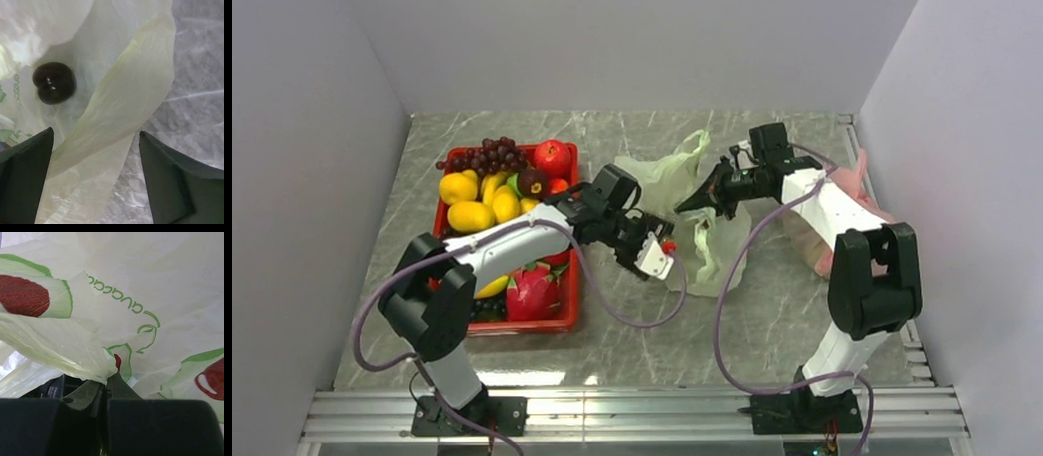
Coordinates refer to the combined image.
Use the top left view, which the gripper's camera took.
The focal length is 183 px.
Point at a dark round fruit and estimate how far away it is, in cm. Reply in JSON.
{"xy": [53, 83], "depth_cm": 25.8}
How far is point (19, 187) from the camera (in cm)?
9.2
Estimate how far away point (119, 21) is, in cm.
25.4
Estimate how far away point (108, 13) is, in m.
0.261
